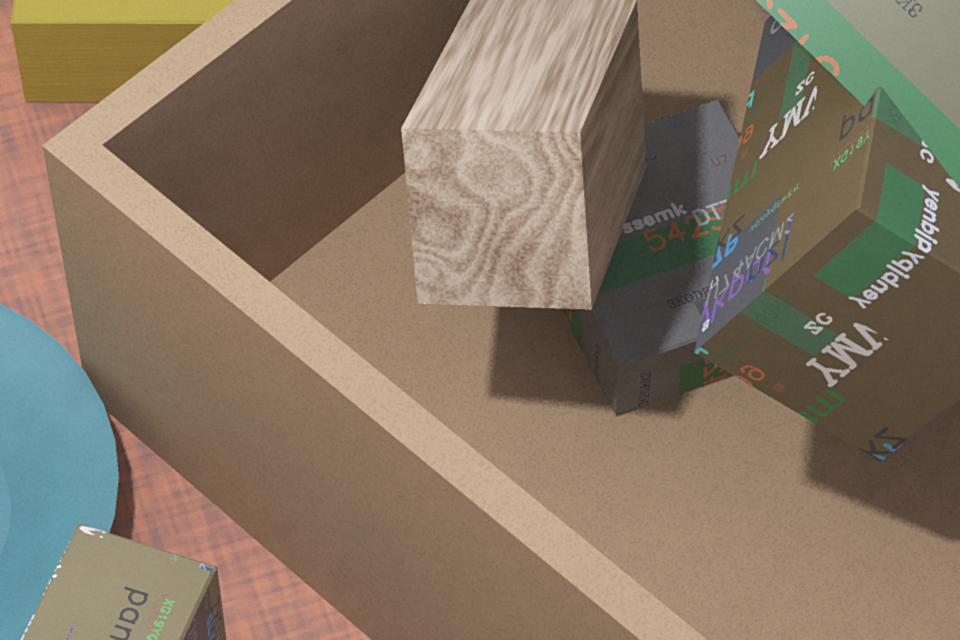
Find the depth of point <157, 636>. (in cm) Digits only.
84.5
Can you estimate how far point <710, 86> is from the block @ <526, 153>? (in cm) Digits only.
16.9
Is it more than 70 centimetres from the camera to point <404, 295>? Answer yes or no.
Yes
how far between point <157, 636> and point <404, 295>
(in cm) Digits only.
19.2
Determine whether the block @ <526, 153> is located at a distance greater than 150 centimetres from the camera. Answer yes or no.
No
What is the true 3D distance from point <736, 91> to point <454, 635>? (in cm) Digits only.
24.0
